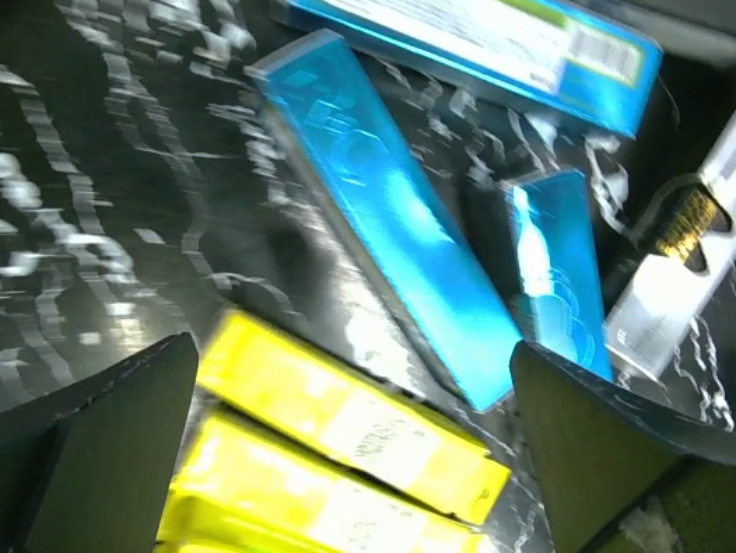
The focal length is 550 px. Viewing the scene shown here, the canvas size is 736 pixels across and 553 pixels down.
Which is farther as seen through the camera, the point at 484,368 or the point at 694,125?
the point at 694,125

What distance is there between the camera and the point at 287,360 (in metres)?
0.26

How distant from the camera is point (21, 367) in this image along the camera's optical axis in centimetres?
26.6

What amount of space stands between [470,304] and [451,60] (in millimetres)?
114

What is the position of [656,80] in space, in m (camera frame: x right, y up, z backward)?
(0.172, 0.117, -0.324)

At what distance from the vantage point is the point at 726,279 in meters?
0.35

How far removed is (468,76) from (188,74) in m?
0.14

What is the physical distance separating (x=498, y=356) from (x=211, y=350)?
5.44 inches

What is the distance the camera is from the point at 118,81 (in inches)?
10.24

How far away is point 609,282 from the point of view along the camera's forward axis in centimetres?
31.1

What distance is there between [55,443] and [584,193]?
253 millimetres

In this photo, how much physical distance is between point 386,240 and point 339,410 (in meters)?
0.09

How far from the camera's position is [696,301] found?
30.1 cm

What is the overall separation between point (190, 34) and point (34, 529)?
0.25 meters

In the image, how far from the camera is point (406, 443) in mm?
284

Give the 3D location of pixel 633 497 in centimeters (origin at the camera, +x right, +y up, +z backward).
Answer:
(4.1, -3.4, -8.4)

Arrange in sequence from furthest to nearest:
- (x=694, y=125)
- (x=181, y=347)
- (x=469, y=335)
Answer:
(x=694, y=125), (x=469, y=335), (x=181, y=347)

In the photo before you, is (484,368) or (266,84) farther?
(484,368)

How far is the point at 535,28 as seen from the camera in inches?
10.29

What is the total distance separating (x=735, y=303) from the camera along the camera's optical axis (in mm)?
358

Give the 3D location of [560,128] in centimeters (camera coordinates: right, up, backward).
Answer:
(11.1, 8.5, -31.5)

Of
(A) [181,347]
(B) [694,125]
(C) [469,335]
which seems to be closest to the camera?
(A) [181,347]

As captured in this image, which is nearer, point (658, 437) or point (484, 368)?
point (658, 437)
